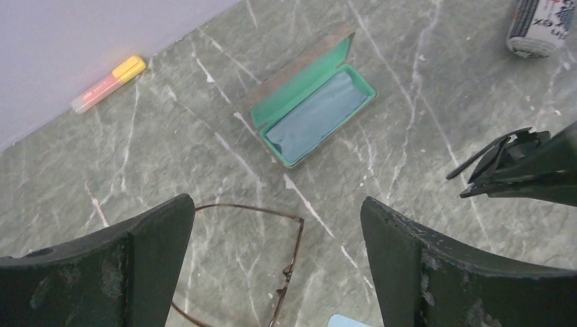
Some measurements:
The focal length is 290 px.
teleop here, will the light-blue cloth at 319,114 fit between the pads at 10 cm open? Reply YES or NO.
YES

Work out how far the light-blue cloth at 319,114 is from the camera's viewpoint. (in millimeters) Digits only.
392

